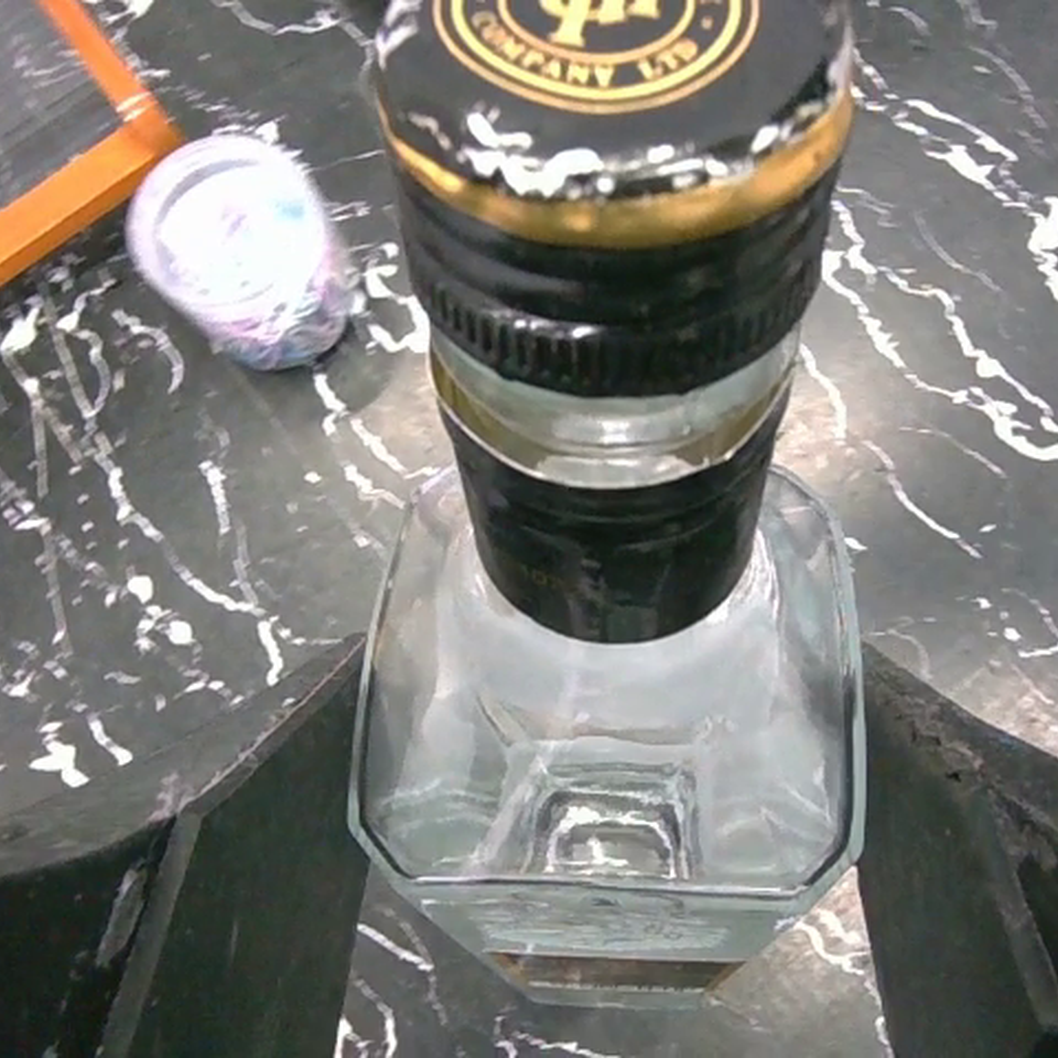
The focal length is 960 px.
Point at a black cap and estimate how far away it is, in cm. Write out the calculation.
Pixel: (613, 131)
Endpoints: (400, 198), (827, 198)
Size in pixels = 827 − 400 = 427 px
Physical size ≈ 2.5 cm
Depth = focal length × physical size / size in pixels = 960 × 2.5 / 427 = 5.6 cm
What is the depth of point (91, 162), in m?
0.334
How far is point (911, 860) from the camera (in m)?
0.098
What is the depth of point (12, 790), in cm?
31.5
